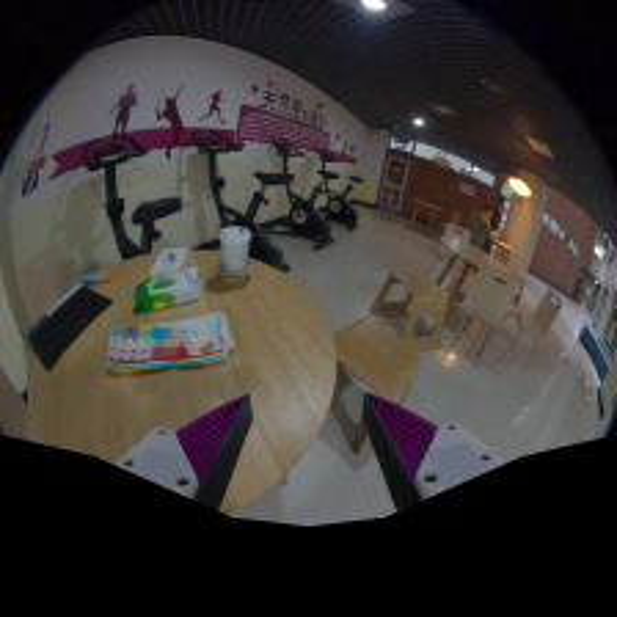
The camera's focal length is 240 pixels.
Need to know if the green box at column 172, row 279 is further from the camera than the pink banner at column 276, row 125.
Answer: no
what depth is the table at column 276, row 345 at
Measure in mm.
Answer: Maybe 511 mm.
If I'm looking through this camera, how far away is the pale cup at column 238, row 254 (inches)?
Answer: It's about 25.8 in away.
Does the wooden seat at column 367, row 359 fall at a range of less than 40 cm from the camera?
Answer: no
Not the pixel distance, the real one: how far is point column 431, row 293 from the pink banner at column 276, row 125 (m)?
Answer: The distance is about 3.127 m.
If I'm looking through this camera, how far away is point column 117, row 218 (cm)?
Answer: The camera is 117.1 cm from point column 117, row 218.
